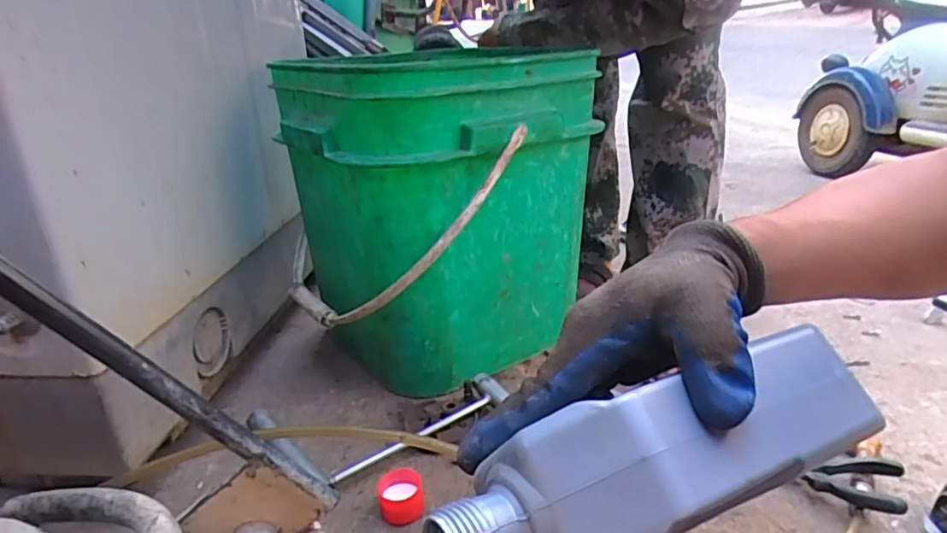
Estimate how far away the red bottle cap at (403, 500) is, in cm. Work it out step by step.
Endpoints: (400, 467), (400, 525)
Physical span ≈ 4.9 cm
Apparent span = 525 - 467 = 58 px
Focal length ≈ 590 px
Depth = focal length × physical span / apparent span = 590 × 4.9 / 58 = 49.8 cm
